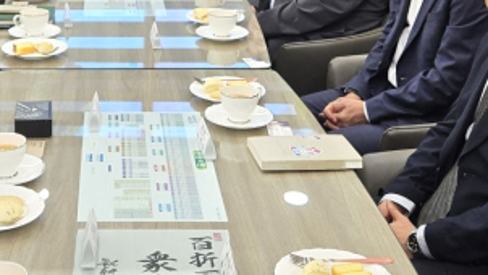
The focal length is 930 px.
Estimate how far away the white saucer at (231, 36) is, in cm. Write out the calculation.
Endpoints: (195, 32), (249, 33)
Actual size: about 18.7 cm
Size in the image = sqrt((249 - 195)^2 + (33 - 32)^2) = 54 px
Distance = focal length * actual size / size in the image = 930 * 18.7 / 54 = 322.1 cm
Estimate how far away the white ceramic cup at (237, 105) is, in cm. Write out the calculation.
Endpoints: (240, 83), (240, 123)
Actual size: about 10.1 cm
Size in the image = 123 - 83 = 40 px
Distance = focal length * actual size / size in the image = 930 * 10.1 / 40 = 234.8 cm
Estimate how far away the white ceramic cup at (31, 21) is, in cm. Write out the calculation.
Endpoints: (18, 21), (49, 21)
Actual size: about 10.7 cm
Size in the image = 49 - 18 = 31 px
Distance = focal length * actual size / size in the image = 930 * 10.7 / 31 = 321.0 cm
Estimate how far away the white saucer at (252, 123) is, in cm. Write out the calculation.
Endpoints: (204, 116), (273, 118)
Actual size: about 18.0 cm
Size in the image = sqrt((273 - 204)^2 + (118 - 116)^2) = 69 px
Distance = focal length * actual size / size in the image = 930 * 18.0 / 69 = 242.6 cm
